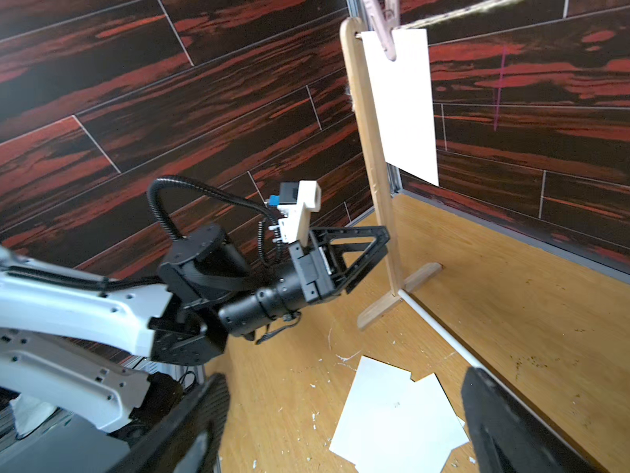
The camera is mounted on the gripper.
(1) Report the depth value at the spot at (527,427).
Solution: ~6.2 cm
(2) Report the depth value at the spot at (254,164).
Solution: ~71.6 cm
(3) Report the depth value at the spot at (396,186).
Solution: ~91.9 cm
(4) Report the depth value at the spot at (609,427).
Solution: ~29.7 cm
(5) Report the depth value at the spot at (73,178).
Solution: ~57.5 cm
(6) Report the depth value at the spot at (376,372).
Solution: ~46.4 cm
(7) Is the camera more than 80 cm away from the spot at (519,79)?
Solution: no
